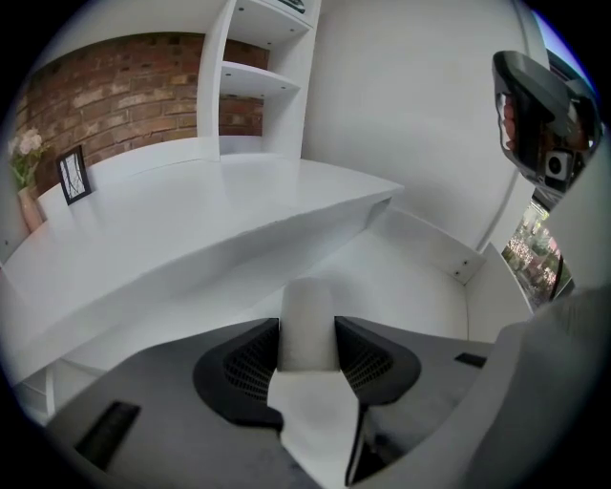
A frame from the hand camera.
The depth of the spot at pixel 189,156 is 396 millimeters.
The distance between the lens and the spot at pixel 354,351 is 66 millimeters.
The estimated depth of the spot at pixel 370,239 from the camera is 319 millimeters.
